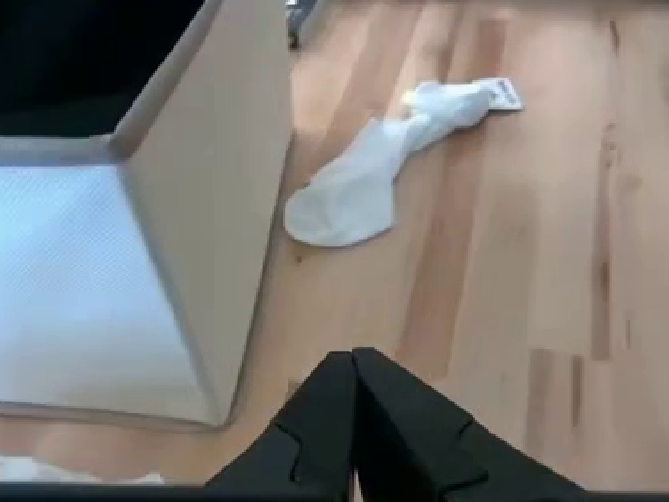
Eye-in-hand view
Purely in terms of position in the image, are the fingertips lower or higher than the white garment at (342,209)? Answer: Lower
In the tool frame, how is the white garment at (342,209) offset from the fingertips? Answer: 2.7 cm right, then 4.8 cm down, then 34.1 cm forward
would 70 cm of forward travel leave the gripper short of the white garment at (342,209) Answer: No
